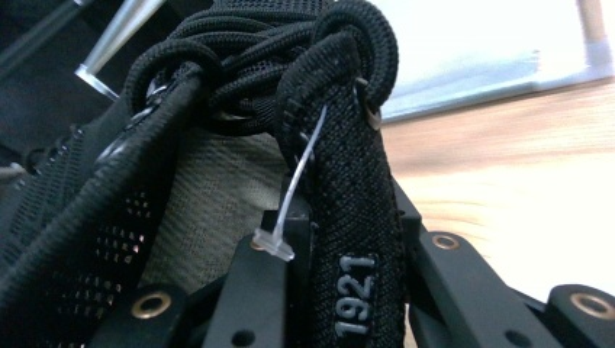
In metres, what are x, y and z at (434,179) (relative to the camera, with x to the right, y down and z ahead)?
(0.085, 0.004, 0.210)

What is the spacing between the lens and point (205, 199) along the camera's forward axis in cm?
12.7

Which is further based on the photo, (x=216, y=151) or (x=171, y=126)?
(x=216, y=151)

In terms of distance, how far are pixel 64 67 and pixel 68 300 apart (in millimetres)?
1427

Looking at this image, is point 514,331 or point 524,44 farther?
point 524,44

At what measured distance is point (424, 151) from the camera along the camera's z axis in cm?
23.0

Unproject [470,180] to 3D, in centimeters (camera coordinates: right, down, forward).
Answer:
(10.0, 0.4, 19.3)

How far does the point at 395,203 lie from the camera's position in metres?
0.07

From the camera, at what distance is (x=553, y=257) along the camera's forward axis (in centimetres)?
14.4

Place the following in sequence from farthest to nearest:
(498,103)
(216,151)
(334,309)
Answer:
(498,103) > (216,151) > (334,309)

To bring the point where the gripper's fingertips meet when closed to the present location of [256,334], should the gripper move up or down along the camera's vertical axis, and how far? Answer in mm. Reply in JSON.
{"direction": "down", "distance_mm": 20}

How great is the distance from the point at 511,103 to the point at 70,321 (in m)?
0.24

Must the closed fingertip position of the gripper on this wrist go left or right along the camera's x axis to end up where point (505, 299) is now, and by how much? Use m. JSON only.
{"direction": "right", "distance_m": 0.028}

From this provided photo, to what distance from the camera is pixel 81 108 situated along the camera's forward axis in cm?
117.8

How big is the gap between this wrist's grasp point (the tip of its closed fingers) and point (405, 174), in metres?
0.13

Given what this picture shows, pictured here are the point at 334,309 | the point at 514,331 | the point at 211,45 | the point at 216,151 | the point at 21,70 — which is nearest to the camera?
the point at 514,331

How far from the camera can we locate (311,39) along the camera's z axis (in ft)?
0.28

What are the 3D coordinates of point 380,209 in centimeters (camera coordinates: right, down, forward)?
(1.7, 0.8, 7.1)

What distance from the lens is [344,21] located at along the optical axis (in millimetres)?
77

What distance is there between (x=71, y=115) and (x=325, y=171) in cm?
141.3

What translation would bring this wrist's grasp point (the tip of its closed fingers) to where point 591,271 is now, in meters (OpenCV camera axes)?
(0.112, 0.035, 0.021)

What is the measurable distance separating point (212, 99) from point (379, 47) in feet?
0.17

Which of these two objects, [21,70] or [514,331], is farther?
[21,70]

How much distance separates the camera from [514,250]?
156mm

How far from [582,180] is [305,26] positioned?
15.8 centimetres

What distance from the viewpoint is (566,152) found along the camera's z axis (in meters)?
0.17

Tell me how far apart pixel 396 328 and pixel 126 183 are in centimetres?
6.7
